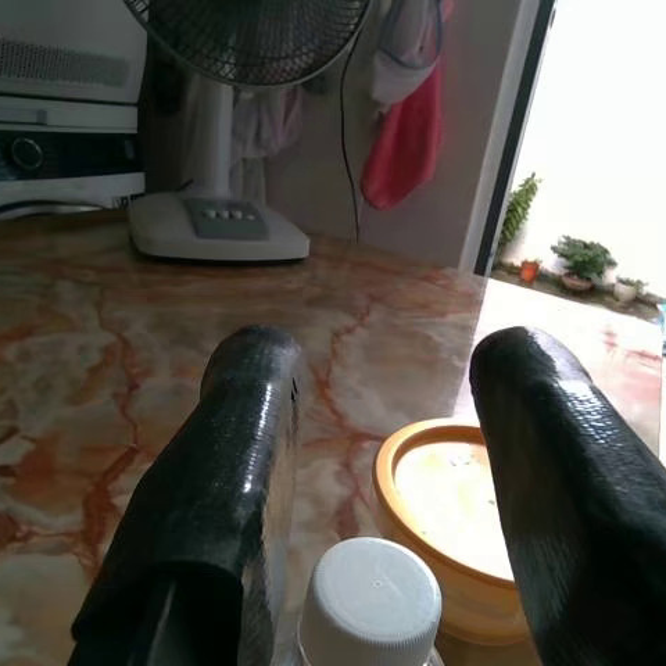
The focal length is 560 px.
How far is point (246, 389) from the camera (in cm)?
7.9
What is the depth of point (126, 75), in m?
1.092
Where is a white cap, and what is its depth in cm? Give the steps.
Position in the image: (372, 598)
Endpoints: (304, 601), (440, 601)
Size in pixels = 440 - 304 = 136 px
Real size ≈ 2.9 cm
Distance from the camera = focal length · real size / size in pixels = 560 · 2.9 / 136 = 11.9 cm
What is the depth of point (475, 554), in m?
0.246
